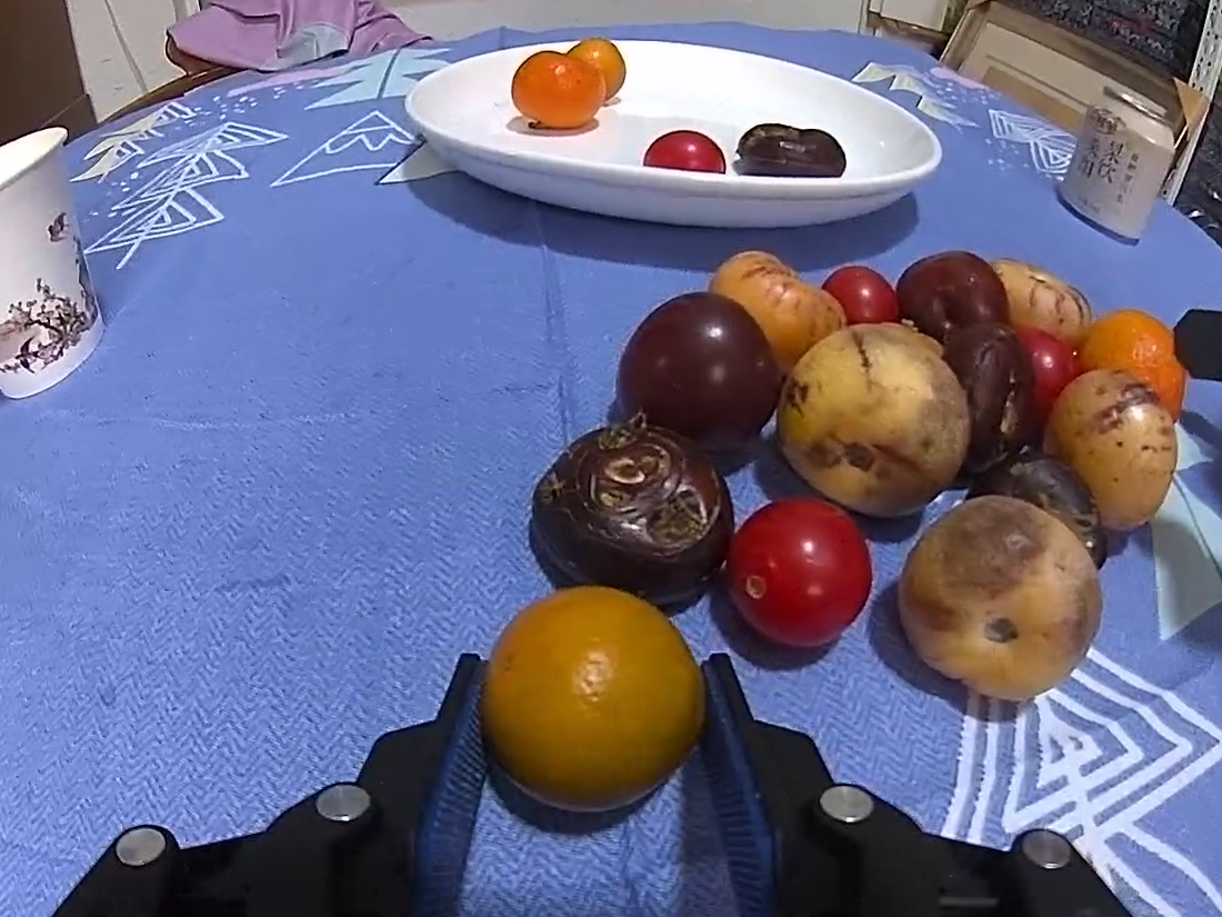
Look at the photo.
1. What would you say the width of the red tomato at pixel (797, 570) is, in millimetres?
30 mm
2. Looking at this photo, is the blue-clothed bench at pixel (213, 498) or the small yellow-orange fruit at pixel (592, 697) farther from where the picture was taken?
the blue-clothed bench
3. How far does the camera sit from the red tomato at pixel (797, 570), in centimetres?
12.4 cm
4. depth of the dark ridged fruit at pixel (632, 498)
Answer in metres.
0.137 m
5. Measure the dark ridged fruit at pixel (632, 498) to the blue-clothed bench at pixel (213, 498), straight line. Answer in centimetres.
11.0 cm
